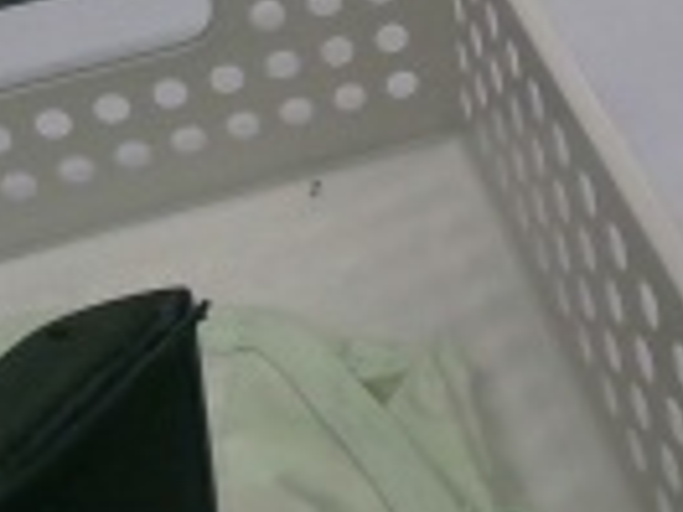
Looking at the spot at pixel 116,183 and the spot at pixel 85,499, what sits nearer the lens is the spot at pixel 85,499.
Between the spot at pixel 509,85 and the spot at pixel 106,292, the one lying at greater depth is the spot at pixel 106,292.
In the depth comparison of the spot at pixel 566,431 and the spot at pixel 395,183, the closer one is the spot at pixel 566,431.
